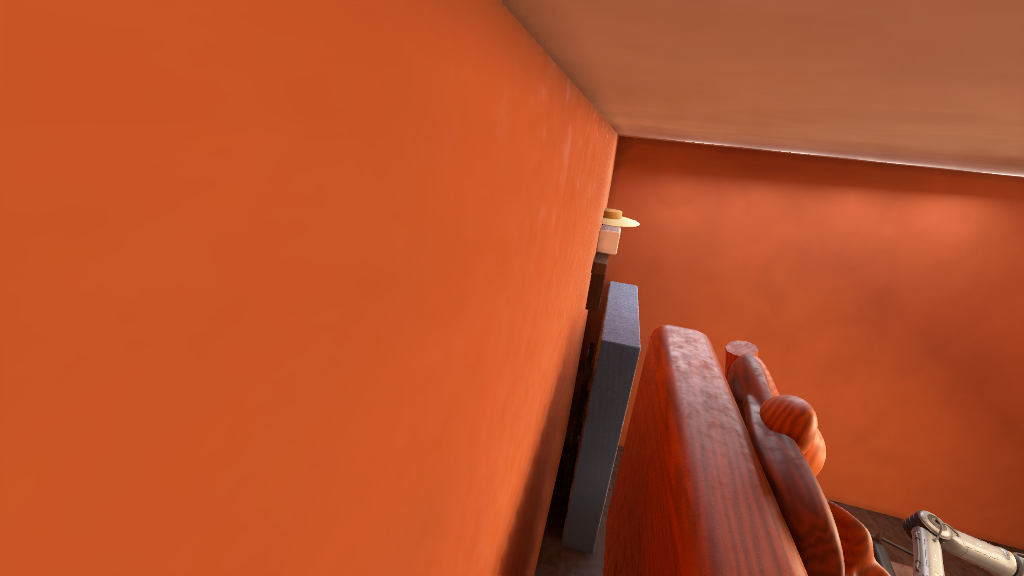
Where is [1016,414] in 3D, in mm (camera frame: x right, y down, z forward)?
(3284, 823, 2725)

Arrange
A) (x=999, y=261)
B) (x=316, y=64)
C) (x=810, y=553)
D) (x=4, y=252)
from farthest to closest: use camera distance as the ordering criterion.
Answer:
(x=999, y=261) > (x=810, y=553) > (x=316, y=64) > (x=4, y=252)

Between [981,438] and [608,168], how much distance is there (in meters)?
3.22

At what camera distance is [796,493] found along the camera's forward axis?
32.40 inches

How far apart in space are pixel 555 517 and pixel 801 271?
233.2cm

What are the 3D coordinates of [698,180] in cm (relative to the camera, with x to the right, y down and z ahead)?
(124.2, -71.6, 278.7)

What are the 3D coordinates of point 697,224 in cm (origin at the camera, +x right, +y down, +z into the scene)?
(127.3, -43.6, 287.2)

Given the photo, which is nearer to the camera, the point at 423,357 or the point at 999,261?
the point at 423,357

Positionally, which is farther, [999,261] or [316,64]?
[999,261]

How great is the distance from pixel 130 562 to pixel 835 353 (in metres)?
3.66

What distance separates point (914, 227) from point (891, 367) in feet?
3.13

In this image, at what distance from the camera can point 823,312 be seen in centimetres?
283.6

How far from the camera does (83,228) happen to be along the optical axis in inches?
2.75

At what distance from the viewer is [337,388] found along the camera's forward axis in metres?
0.15

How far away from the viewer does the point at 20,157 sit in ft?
0.20

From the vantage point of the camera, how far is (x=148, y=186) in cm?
7.8

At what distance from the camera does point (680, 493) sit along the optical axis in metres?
0.83

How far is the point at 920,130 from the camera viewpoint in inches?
25.05

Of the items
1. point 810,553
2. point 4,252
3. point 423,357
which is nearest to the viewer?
point 4,252

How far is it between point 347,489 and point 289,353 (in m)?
0.08

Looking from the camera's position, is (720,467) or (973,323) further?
(973,323)

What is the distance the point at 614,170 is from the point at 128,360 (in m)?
3.04

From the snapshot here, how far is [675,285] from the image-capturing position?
9.961ft
